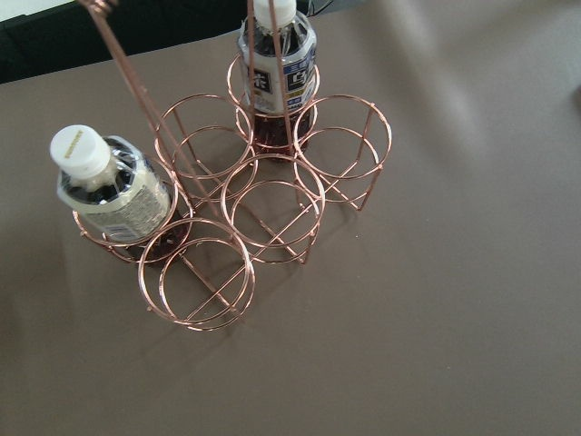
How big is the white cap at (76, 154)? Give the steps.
Real size ≈ 3.1 cm
Opposite edges: (62, 169), (97, 134)
Apparent size = √((97 - 62)² + (169 - 134)²) = 49 px
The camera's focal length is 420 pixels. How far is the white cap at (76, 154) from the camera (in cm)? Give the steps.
Depth = focal length · real size / apparent size = 420 · 3.1 / 49 = 26.6 cm
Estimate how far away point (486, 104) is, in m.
0.524
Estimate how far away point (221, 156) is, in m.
0.494
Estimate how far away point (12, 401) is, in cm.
40.3
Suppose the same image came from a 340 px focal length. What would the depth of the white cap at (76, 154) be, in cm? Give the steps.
Depth = focal length · real size / apparent size = 340 · 3.1 / 49 = 21.5 cm
